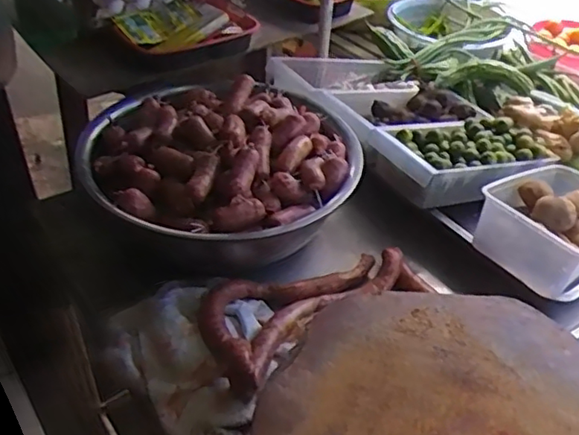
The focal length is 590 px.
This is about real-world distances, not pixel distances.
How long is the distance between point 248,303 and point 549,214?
16.31 inches

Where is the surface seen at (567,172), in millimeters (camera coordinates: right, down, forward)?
(423, -69, 902)

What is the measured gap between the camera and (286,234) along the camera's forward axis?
2.355 feet

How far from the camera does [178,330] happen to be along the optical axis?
26.10 inches

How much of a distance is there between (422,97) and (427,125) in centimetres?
14.9

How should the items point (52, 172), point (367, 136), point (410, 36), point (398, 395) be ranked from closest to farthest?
point (398, 395) → point (367, 136) → point (410, 36) → point (52, 172)

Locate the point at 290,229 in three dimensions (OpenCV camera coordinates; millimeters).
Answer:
(1, 14, 699)

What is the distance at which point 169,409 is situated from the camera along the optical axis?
624mm

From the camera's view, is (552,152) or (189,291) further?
(552,152)

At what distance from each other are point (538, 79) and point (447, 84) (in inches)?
8.77

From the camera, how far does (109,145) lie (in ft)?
2.660

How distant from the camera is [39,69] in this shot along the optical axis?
227.0 cm

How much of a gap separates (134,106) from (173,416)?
1.527ft

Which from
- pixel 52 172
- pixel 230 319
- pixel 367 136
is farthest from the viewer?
pixel 52 172

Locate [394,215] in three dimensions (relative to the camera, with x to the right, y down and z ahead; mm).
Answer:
(182, -3, 1033)

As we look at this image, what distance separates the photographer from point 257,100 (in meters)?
0.858

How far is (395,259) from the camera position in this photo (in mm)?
777

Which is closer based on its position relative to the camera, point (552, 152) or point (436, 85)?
point (552, 152)

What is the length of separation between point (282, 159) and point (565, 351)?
391mm

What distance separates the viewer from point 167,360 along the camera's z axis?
0.655 meters

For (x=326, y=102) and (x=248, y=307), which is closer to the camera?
(x=248, y=307)

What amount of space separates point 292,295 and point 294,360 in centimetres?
18.4

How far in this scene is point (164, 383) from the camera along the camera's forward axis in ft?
2.108
